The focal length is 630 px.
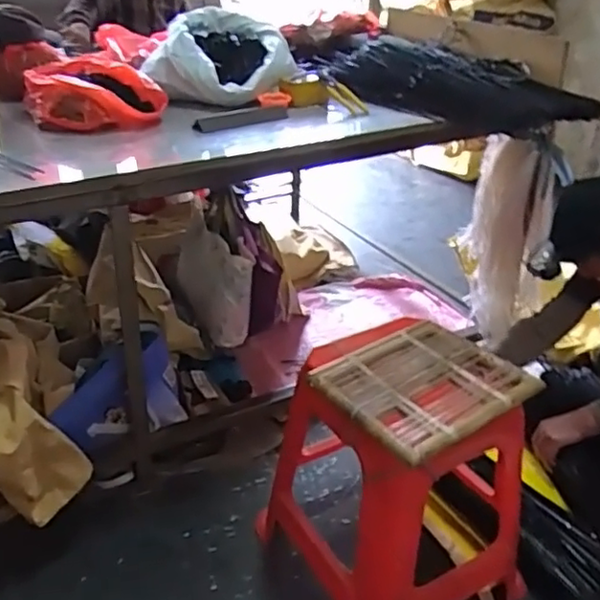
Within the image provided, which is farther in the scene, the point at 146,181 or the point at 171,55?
the point at 171,55

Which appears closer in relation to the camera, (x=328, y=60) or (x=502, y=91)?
(x=502, y=91)

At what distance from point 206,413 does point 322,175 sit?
1562 millimetres

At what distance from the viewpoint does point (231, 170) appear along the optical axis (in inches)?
44.49

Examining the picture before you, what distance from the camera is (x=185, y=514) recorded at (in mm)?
1353

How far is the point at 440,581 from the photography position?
110.8cm

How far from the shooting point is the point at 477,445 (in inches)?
39.49

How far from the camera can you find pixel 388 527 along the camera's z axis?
1042mm

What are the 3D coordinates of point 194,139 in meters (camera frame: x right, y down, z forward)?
(-0.216, -0.330, 1.251)

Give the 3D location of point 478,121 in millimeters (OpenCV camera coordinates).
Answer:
(379, -383, 1338)

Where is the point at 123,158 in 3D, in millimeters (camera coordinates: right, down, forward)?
(-354, -285, 1220)

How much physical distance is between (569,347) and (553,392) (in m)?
0.14

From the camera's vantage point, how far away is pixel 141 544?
128.3cm

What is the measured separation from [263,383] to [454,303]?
0.66 m

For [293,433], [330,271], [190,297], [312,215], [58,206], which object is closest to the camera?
[58,206]

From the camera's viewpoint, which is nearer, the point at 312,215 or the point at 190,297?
the point at 190,297

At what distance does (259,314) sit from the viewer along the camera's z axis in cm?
157.1

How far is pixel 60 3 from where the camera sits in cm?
251.6

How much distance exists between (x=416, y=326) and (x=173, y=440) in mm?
610

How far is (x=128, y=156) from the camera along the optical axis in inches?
48.31

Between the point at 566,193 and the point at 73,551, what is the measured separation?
4.187 ft

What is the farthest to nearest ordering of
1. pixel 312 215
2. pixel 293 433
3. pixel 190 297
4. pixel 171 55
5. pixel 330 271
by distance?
pixel 312 215 → pixel 330 271 → pixel 190 297 → pixel 171 55 → pixel 293 433

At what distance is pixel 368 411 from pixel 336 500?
488 mm
